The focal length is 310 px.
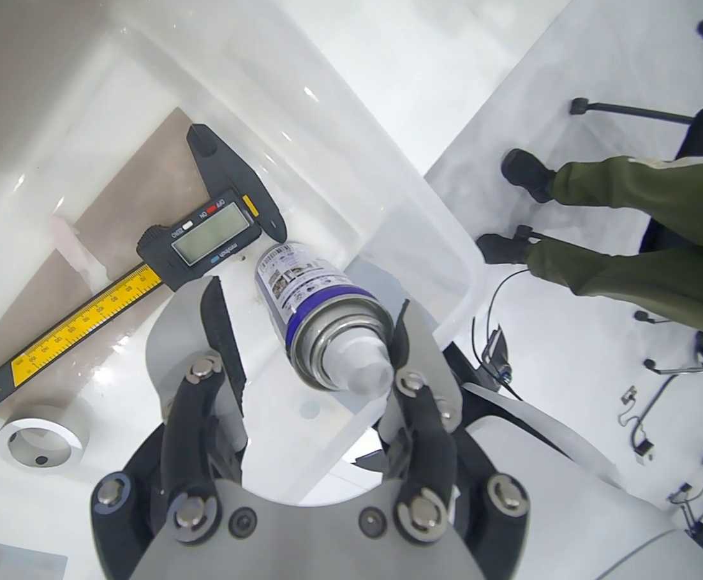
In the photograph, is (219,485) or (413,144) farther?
(413,144)

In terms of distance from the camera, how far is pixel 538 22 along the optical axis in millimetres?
209

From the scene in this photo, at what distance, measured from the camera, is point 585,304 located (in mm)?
1543

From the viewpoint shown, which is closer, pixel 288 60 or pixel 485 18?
pixel 288 60

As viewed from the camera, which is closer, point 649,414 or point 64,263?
point 64,263

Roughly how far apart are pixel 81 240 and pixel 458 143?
43.63 inches

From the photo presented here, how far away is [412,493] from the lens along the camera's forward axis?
0.06m

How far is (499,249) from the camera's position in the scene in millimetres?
1165

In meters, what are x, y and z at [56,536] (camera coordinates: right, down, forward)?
(-0.238, 0.200, 0.193)

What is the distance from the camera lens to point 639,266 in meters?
0.82

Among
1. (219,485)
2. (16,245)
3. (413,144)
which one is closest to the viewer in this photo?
(219,485)

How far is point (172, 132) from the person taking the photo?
0.488 feet

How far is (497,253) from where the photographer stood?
1.17 m

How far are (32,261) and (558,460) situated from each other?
485mm

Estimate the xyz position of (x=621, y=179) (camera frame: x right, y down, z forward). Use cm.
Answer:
(72.2, -29.5, 85.8)

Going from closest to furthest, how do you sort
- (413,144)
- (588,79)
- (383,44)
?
(383,44), (413,144), (588,79)

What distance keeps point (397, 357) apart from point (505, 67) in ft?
0.71

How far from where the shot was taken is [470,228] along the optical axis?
1163 mm

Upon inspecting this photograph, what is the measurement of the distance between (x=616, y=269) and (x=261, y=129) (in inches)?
41.25

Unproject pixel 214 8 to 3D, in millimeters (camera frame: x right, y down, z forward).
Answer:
(-66, -137, 141)

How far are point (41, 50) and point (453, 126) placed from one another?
22.7 cm

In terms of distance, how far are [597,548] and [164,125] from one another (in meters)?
0.47

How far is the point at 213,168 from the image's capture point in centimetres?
15.4
